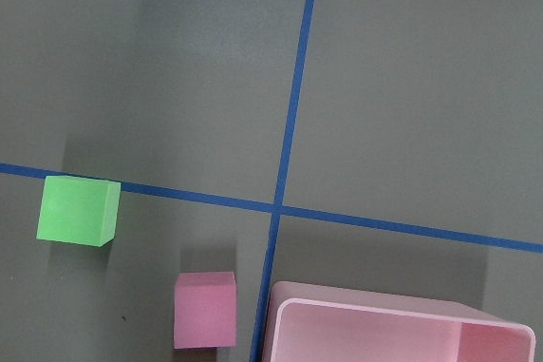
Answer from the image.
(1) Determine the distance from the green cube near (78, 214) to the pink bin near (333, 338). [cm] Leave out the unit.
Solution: 30.7
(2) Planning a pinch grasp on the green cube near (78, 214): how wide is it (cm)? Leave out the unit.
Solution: 7.1
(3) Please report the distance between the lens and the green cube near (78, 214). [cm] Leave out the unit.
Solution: 41.6
